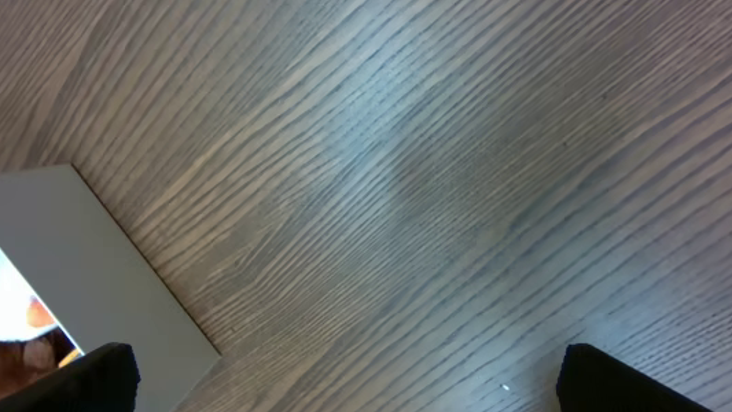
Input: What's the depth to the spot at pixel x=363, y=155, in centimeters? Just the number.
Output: 29.1
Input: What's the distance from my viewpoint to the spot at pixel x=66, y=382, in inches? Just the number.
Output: 2.8
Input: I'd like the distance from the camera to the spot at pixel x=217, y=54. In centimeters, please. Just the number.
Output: 29.2
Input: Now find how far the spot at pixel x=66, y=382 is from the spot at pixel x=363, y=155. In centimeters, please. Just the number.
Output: 23.3
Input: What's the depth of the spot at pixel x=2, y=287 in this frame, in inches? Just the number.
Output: 10.7
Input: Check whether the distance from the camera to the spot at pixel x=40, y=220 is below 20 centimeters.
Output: no
